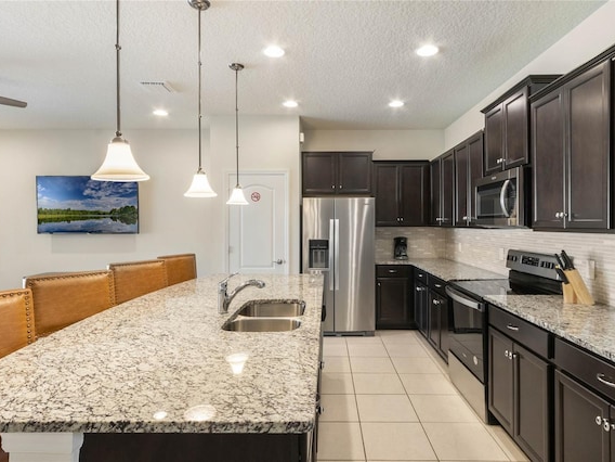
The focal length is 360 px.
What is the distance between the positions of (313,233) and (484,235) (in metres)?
1.98

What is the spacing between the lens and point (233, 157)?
4.60 meters

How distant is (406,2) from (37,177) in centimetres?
552

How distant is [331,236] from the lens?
15.0 ft

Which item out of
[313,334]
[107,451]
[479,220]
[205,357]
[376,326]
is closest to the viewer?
[107,451]

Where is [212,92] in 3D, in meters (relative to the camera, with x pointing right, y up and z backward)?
(-0.97, 1.42, -3.79)

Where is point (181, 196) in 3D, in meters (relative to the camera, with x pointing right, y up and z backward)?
(-1.86, 0.51, -5.47)

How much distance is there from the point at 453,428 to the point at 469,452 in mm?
270

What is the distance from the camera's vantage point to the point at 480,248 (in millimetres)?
4068

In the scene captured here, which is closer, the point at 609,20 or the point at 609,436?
the point at 609,436

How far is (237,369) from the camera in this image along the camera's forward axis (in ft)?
3.98

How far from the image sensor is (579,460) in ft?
5.07

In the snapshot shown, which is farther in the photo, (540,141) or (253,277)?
(253,277)

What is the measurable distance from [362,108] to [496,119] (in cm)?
178

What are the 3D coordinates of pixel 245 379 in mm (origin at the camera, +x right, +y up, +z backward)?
(-191, -457, -1133)

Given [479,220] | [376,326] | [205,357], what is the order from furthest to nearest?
[376,326], [479,220], [205,357]

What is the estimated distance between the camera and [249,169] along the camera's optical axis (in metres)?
4.58

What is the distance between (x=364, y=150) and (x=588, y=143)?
140 inches

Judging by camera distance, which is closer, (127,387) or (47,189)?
(127,387)

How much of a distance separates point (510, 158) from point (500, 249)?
4.25 feet

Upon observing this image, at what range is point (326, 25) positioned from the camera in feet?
8.20

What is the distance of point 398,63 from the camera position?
305 cm

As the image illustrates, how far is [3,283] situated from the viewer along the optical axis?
5.52 meters
